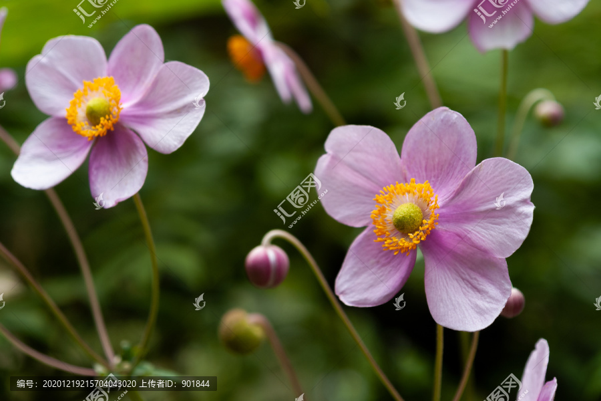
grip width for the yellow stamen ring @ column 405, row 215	21 millimetres
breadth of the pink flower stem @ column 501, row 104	2 millimetres
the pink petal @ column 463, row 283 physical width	21 millimetres
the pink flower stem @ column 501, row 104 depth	229 millimetres
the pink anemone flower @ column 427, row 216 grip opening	60 millimetres
